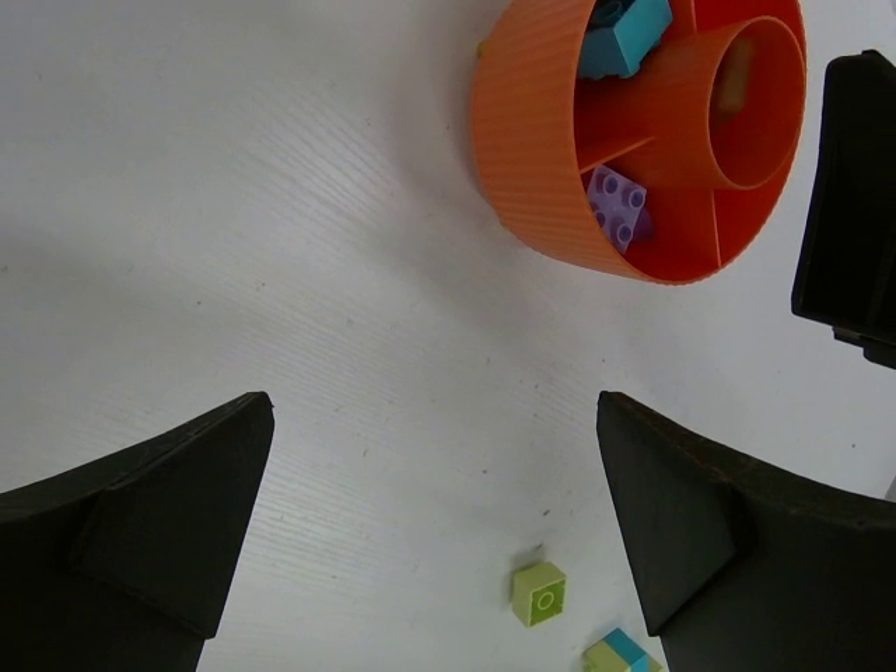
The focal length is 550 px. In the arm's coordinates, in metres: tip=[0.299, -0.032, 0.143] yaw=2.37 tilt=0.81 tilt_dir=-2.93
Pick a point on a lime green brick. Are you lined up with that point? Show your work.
Lime green brick: at (539, 587)
Going straight down, the gripper lands at: (300, 319)
Offset right in the picture ≈ 0.142 m
Offset up in the picture ≈ -0.196 m
Picture right, in the arm's axes = (cos(yaw), sin(yaw)) = (cos(2.37), sin(2.37)) = (-0.717, 0.697)
Picture up, in the arm's axes = (-sin(yaw), cos(yaw)) = (-0.697, -0.717)
Move = offset right × picture right + offset up × picture up = 0.142 × (-0.717, 0.697) + (-0.196) × (-0.697, -0.717) = (0.035, 0.240) m
Target = tip + move = (0.299, -0.032) + (0.035, 0.240) = (0.334, 0.208) m
Distance to move = √(0.035² + 0.240²) = 0.243 m
Lined up (within 0.02 m)? 0.243 ≥ 0.02, so no
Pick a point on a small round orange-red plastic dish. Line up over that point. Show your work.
Small round orange-red plastic dish: at (546, 126)
Going straight down, the gripper lands at: (300, 319)
Offset right in the picture ≈ 0.079 m
Offset up in the picture ≈ 0.082 m
Picture right, in the arm's axes = (cos(yaw), sin(yaw)) = (cos(2.37), sin(2.37)) = (-0.717, 0.697)
Picture up, in the arm's axes = (-sin(yaw), cos(yaw)) = (-0.697, -0.717)
Move = offset right × picture right + offset up × picture up = 0.079 × (-0.717, 0.697) + 0.082 × (-0.697, -0.717) = (-0.114, -0.004) m
Target = tip + move = (0.299, -0.032) + (-0.114, -0.004) = (0.185, -0.036) m
Distance to move = √((-0.114)² + (-0.004)²) = 0.114 m
Lined up before moving (within 0.02 m)? 0.114 ≥ 0.02, so no
